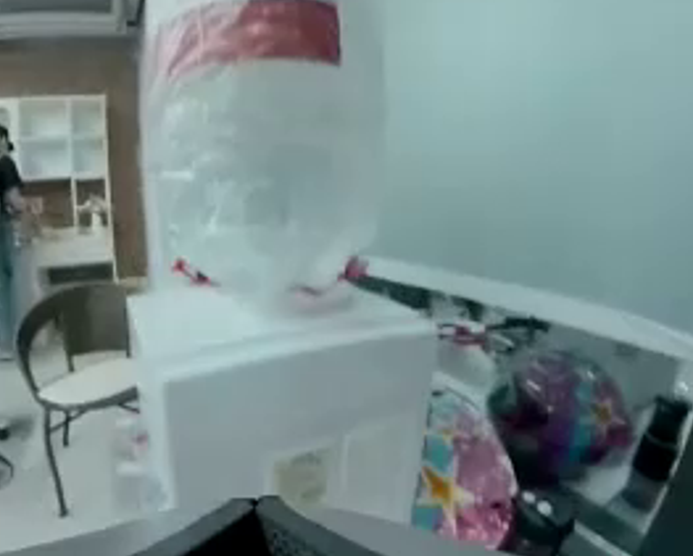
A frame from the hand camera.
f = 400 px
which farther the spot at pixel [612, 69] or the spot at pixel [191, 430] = The spot at pixel [612, 69]
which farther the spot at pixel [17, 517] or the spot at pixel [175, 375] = The spot at pixel [17, 517]
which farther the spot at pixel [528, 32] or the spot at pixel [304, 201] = The spot at pixel [528, 32]
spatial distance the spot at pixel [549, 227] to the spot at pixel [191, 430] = 67.1 cm
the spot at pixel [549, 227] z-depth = 69.8 cm
